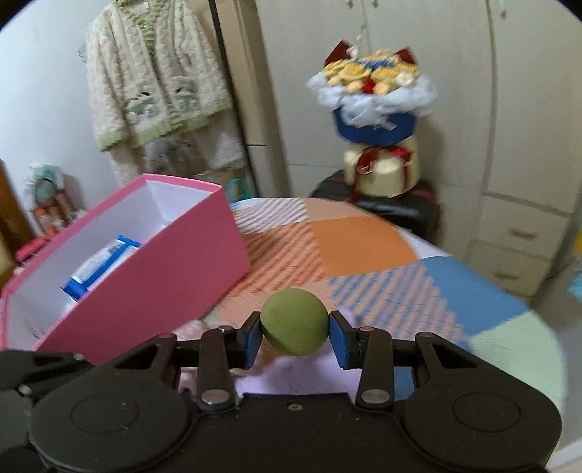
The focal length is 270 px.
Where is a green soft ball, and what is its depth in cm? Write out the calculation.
Location: (294, 317)
Edge pixels: (261, 322), (328, 322)
Apparent span = 328 - 261 = 67 px
True span ≈ 3.3 cm
Distance from the camera = focal length · true span / apparent span = 270 · 3.3 / 67 = 13.3 cm
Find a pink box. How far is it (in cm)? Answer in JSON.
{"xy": [192, 257], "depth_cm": 24.3}
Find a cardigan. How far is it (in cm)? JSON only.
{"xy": [156, 81], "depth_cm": 74.1}
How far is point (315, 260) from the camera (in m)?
0.322
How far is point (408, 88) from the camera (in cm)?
42.3
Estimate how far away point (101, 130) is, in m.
0.686
